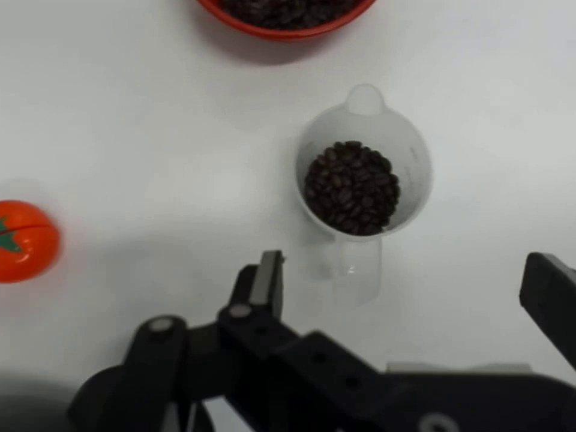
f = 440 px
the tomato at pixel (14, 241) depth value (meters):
0.306
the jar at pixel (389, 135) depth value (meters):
0.307
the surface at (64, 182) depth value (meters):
0.369
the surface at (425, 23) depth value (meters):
0.376
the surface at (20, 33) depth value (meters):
0.398
